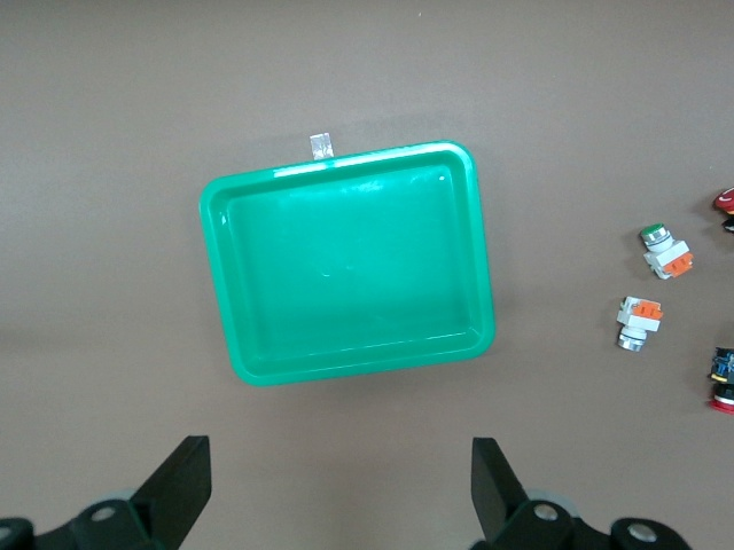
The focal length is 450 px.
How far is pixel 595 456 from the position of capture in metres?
0.602

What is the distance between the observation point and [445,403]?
596 mm

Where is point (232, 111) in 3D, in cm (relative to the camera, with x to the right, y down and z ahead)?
(-16.8, -20.5, 53.9)

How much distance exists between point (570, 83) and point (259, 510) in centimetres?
69.9

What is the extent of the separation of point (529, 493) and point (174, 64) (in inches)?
28.37

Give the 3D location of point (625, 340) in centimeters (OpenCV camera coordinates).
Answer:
(32.4, 7.7, 56.1)

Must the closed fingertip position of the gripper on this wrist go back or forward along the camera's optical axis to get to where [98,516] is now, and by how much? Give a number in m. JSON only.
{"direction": "back", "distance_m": 0.063}

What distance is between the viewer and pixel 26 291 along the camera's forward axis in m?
0.592

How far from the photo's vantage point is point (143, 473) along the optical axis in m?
0.636

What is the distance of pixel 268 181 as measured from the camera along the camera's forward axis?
530mm

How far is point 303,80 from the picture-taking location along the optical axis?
0.529m

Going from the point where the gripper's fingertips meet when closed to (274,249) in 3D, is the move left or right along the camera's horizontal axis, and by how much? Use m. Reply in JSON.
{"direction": "left", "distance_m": 0.111}

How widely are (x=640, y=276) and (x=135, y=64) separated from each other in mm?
675

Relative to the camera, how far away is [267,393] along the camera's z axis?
60.4 centimetres

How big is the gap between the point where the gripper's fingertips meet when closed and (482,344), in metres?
0.415

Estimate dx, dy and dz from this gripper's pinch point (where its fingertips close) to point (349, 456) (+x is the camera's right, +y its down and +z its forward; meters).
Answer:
(-0.019, 0.184, 0.452)

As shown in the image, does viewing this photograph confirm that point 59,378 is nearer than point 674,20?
No

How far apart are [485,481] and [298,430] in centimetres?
52.0

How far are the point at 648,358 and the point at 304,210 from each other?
48.3cm

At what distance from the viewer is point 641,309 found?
0.547m

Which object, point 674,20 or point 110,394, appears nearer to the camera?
point 674,20

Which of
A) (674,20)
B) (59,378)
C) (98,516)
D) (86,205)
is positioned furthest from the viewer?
(59,378)

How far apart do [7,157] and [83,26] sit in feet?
0.628

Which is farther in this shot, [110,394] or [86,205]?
[110,394]

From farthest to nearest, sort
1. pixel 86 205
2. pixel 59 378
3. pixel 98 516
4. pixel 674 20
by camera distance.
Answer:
pixel 59 378
pixel 86 205
pixel 674 20
pixel 98 516

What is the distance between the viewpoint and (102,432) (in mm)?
627

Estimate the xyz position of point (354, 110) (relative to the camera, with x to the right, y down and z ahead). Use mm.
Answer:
(-19, -204, 533)
